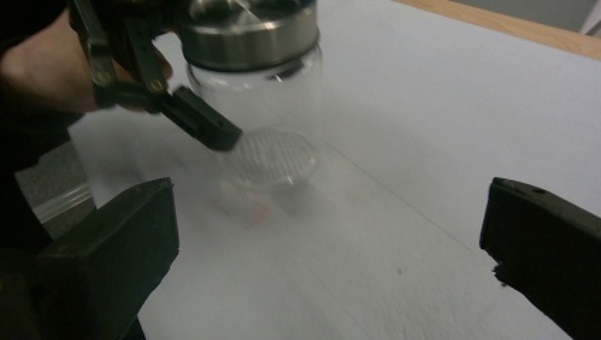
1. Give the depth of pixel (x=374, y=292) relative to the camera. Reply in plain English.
Maybe 19.8 centimetres.
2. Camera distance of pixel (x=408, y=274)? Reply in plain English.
Pixel (x=408, y=274) sits about 20.4 centimetres away.
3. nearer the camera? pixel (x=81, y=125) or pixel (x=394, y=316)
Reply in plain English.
The nearer one is pixel (x=394, y=316).
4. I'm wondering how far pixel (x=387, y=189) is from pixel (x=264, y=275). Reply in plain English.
I'd say 11.9 centimetres.
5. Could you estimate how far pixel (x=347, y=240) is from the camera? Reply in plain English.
It's about 22.5 centimetres away.
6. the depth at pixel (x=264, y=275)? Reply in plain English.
I'd estimate 21.5 centimetres.
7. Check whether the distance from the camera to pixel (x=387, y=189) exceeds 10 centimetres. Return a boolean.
True
